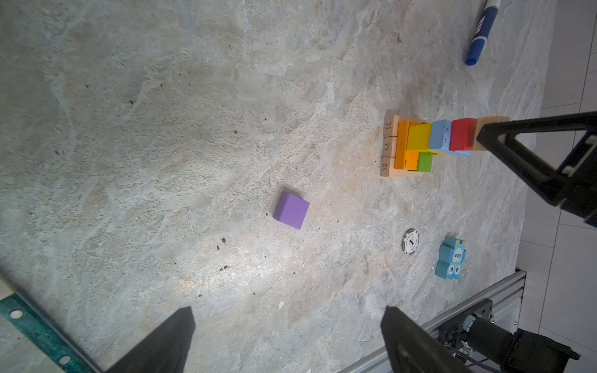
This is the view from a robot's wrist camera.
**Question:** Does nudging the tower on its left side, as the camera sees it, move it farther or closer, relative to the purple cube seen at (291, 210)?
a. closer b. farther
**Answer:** b

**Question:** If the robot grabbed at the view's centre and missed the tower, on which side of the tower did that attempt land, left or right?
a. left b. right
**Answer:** a

